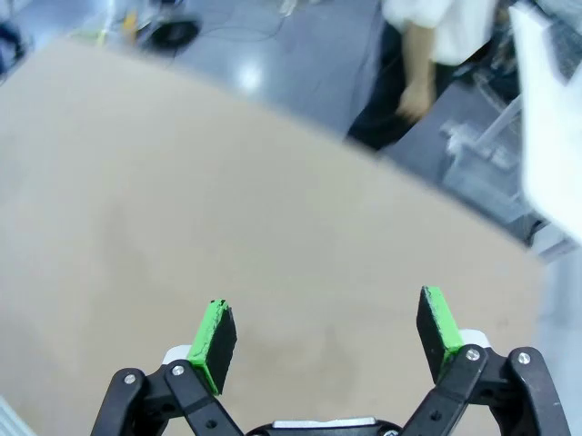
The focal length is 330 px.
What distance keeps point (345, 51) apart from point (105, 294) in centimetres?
233.6

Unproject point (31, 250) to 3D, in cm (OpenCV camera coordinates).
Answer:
(-34.8, 3.4, 33.7)

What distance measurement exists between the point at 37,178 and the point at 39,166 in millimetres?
22

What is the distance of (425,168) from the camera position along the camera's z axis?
177.1 cm

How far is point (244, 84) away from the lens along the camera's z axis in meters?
1.79

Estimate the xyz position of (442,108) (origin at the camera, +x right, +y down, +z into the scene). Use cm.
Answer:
(104.1, -82.2, 208.2)

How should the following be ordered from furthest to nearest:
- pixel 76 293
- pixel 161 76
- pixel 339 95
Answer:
pixel 339 95 → pixel 161 76 → pixel 76 293

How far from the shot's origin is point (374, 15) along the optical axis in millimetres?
2564

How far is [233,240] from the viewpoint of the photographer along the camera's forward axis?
39.7 centimetres

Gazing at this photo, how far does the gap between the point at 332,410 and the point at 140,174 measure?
0.38 meters

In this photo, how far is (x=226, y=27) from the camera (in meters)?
2.04

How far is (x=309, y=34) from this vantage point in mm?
2175

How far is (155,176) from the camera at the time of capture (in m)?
0.42

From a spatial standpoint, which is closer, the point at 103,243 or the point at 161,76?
the point at 103,243

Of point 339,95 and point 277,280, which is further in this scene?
point 339,95

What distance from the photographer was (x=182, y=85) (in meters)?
0.50

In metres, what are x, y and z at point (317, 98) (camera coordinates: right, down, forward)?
(0.133, -0.745, 1.851)

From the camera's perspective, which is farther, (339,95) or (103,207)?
(339,95)

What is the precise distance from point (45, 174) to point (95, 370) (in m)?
0.29

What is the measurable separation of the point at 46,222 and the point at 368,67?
2.25 metres

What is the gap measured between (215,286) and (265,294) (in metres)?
0.06

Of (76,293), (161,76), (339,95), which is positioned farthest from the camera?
(339,95)

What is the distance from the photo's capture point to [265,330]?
35.6 cm
